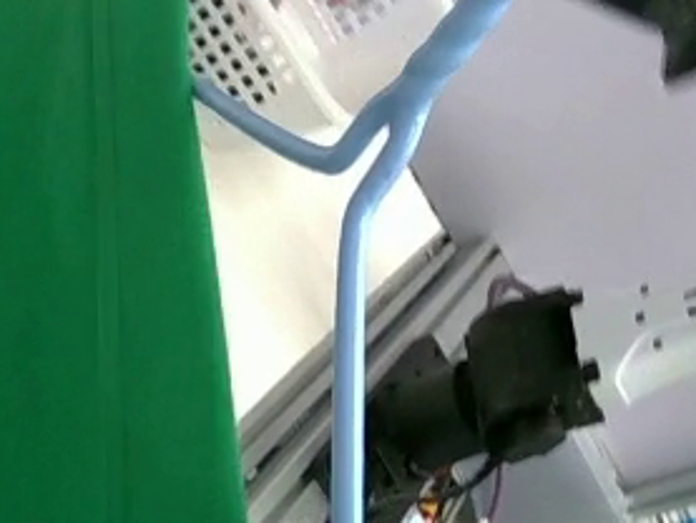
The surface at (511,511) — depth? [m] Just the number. 0.740
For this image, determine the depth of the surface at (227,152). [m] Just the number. 0.636
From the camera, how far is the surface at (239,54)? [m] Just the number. 0.568
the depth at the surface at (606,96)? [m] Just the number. 0.844
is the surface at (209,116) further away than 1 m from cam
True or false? False.
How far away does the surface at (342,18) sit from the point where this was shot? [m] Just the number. 0.771
